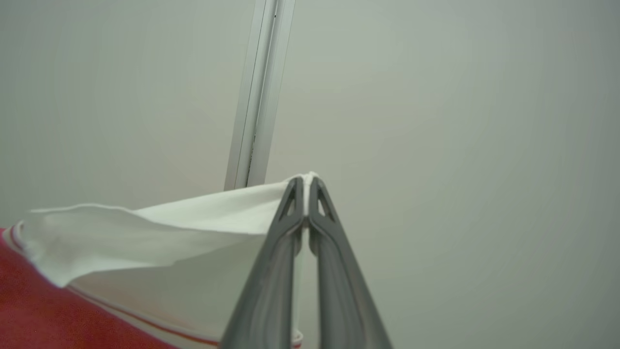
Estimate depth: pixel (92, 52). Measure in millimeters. The camera is 449 mm from pixel (92, 52).
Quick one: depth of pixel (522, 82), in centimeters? 42.3 cm from the camera.
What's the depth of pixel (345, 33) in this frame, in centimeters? Approximately 44.1 cm.
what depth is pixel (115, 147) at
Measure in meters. About 0.445 m.
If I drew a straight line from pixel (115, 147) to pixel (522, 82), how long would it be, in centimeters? That's roughly 77.7 cm.
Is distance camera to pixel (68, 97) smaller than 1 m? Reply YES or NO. YES.
